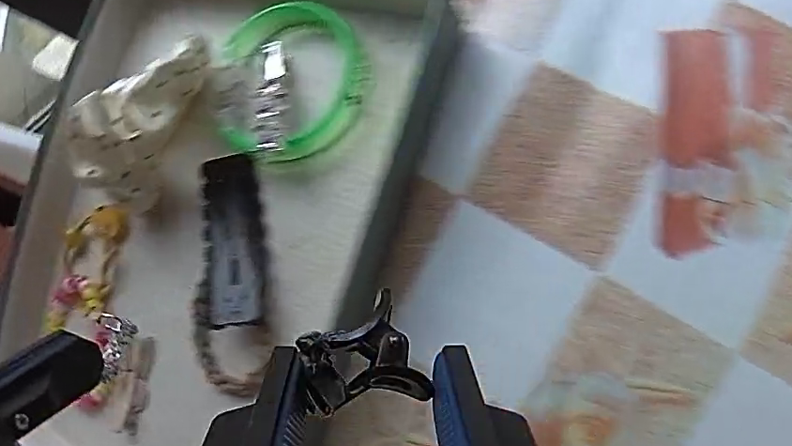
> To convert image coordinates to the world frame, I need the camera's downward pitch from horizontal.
69°
